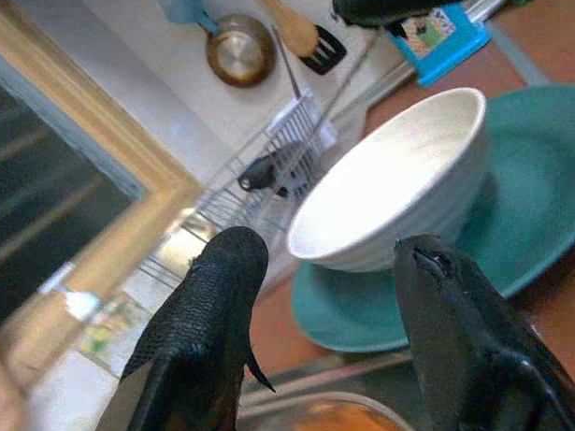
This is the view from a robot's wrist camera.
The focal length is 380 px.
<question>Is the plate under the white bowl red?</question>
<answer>No, it's green.</answer>
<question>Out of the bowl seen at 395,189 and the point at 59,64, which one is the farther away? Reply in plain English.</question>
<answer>The farther one is the point at 59,64.</answer>
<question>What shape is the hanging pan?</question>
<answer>Round, with a handle.</answer>
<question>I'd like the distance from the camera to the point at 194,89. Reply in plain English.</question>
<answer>The depth is 86.4 centimetres.</answer>
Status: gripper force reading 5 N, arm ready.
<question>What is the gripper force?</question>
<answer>The gripper force is 5 N.</answer>
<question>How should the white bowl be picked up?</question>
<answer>Grip its rim gently and keep it steady.</answer>
